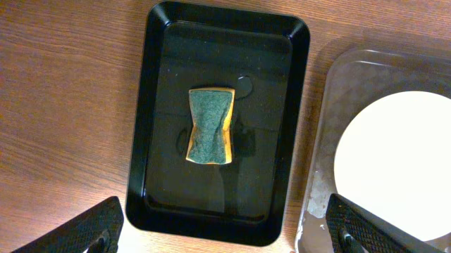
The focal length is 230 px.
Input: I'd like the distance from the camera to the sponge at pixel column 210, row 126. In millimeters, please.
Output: 274
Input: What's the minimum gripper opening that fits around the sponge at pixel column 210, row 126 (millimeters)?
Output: 45
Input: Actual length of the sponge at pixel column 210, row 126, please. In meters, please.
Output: 0.092
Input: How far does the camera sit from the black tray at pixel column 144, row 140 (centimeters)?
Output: 29.4
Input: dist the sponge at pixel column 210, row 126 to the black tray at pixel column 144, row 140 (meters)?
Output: 0.090
